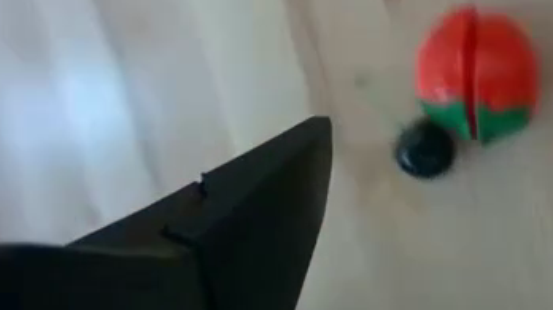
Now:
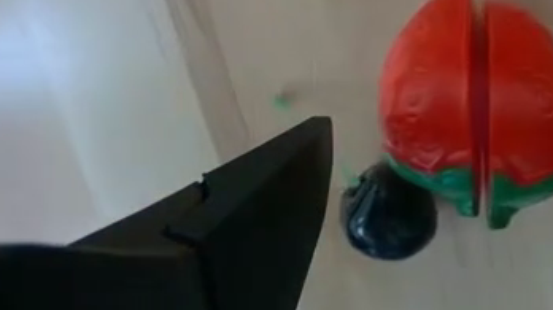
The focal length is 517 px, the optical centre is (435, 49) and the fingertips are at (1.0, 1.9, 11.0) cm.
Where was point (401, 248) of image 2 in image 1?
[433, 169]
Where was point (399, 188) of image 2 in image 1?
[429, 131]
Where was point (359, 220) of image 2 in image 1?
[406, 155]
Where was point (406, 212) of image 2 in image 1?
[434, 147]
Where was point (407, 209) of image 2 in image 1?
[435, 144]
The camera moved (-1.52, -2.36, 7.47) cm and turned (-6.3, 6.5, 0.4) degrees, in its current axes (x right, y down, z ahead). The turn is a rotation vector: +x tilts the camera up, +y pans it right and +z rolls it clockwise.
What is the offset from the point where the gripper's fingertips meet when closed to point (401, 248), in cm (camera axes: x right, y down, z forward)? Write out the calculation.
Same point in image 1: (433, 169)
Lens distortion: small
Corrected for the turn = (433, 169) rotated by (6.3, -6.5, -0.4) degrees = (375, 111)
Parallax in y = 111 − 248 = -137 px
Pixels from centre = 111 − 49 = 62 px
Depth = (focal length × move down − pixels from centre × move ahead) / parallax = (517 × (-2.36) − 62 × 7.47) / (-137) = (-1220.12 − 463.14) / (-137) = -1683.26 / (-137) = 12.3 cm
Right of the camera = (x − centre x) × depth / focal length = (401 − 435) × 12.3 / 517 = -0.8 cm
Down from the camera = (y − centre y) × depth / focal length = (248 − 49) × 12.3 / 517 = 4.7 cm
From the fingertips = (right, down, depth) − fingertips = (-0.8, 4.7, 12.3) − (1.0, 1.9, 11.0) = (-1.8, 2.8, 1.3) cm
Would the fingertips close on that exact spot? no
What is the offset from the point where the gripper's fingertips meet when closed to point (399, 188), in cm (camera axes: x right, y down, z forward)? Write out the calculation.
Same point in image 1: (429, 131)
Lens distortion: small
Corrected for the turn = (429, 131) rotated by (6.3, -6.5, -0.4) degrees = (371, 74)
Parallax in y = 74 − 188 = -114 px
Pixels from centre = 74 − 49 = 25 px
Depth = (focal length × move down − pixels from centre × move ahead) / parallax = (517 × (-2.36) − 25 × 7.47) / (-114) = (-1220.12 − 186.75) / (-114) = -1406.87 / (-114) = 12.3 cm
Right of the camera = (x − centre x) × depth / focal length = (399 − 435) × 12.3 / 517 = -0.9 cm
Down from the camera = (y − centre y) × depth / focal length = (188 − 49) × 12.3 / 517 = 3.3 cm
From the fingertips = (right, down, depth) − fingertips = (-0.9, 3.3, 12.3) − (1.0, 1.9, 11.0) = (-1.9, 1.4, 1.3) cm
Would the fingertips close on that exact spot? no
